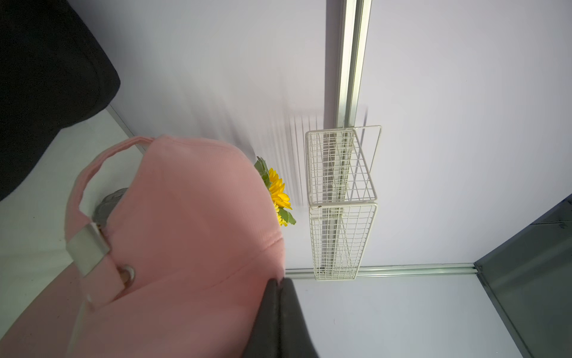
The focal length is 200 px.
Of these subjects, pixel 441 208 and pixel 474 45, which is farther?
pixel 441 208

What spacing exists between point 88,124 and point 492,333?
3.945 ft

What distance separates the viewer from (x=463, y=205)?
1.696 feet

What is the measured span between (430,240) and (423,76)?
1.862 feet

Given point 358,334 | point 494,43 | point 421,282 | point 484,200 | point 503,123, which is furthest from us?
point 421,282

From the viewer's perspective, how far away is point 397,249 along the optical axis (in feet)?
2.343

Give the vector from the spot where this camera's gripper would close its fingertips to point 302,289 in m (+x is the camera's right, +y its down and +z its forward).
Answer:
(0.084, 0.393, 0.747)

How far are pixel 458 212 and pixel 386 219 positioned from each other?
0.183m

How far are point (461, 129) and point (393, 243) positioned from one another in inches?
17.24

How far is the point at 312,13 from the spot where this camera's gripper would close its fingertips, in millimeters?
298

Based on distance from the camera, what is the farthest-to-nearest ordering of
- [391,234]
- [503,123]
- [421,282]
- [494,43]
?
[421,282], [391,234], [503,123], [494,43]

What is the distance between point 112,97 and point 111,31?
96mm

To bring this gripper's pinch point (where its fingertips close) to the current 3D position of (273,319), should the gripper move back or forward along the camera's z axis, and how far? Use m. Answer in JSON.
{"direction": "back", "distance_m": 0.026}

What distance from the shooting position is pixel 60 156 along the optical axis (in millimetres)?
258

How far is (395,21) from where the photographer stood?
24.9 centimetres

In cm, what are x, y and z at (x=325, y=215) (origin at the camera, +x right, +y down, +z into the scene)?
(11.4, 9.5, 52.7)

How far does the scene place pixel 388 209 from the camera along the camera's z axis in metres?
0.539

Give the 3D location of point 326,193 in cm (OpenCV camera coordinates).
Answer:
(10.2, 3.7, 46.2)

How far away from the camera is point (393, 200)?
507mm

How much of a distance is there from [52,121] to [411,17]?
422 millimetres

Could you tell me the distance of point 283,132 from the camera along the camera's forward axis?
384mm

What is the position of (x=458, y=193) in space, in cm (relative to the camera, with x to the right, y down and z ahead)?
(42.4, 3.8, 48.1)

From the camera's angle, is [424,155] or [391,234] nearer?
[424,155]

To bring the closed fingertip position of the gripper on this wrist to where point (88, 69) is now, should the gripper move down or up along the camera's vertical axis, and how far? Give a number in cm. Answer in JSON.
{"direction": "up", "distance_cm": 15.6}

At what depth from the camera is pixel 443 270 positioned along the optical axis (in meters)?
0.790

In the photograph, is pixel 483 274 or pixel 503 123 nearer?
pixel 503 123

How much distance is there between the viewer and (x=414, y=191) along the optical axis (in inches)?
19.05
